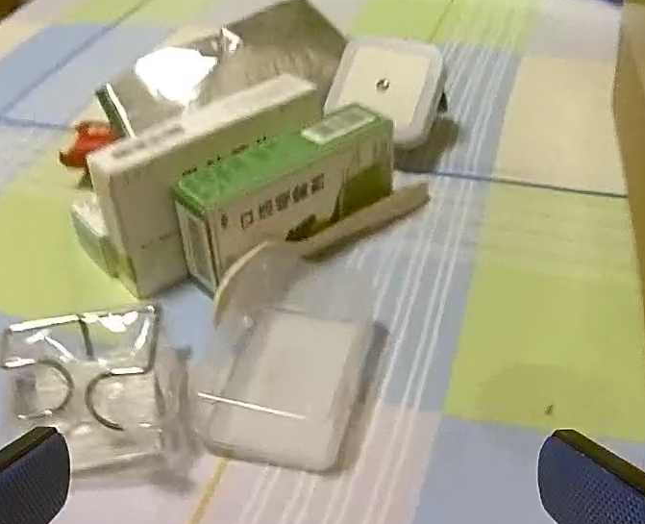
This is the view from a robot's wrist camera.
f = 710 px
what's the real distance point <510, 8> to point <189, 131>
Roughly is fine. 39 cm
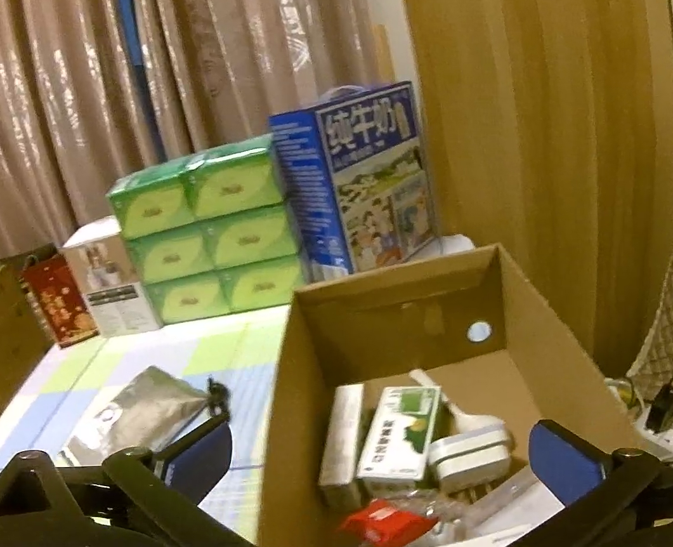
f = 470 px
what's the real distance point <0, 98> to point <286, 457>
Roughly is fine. 194 cm
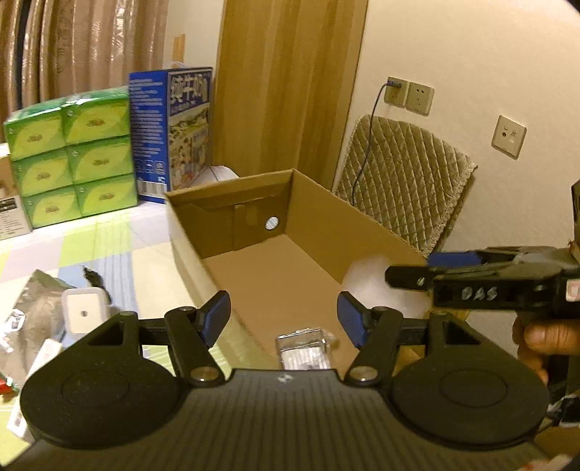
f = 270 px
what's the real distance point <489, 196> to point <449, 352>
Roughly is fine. 73 cm
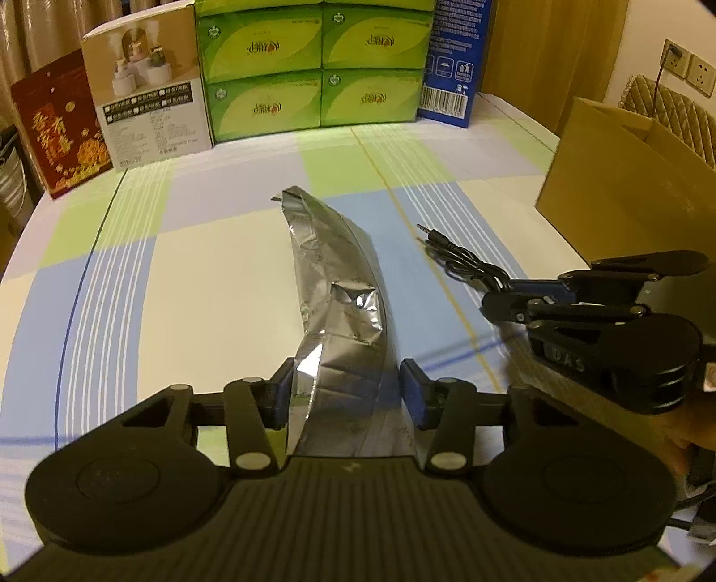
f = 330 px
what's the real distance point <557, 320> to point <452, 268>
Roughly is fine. 11 cm
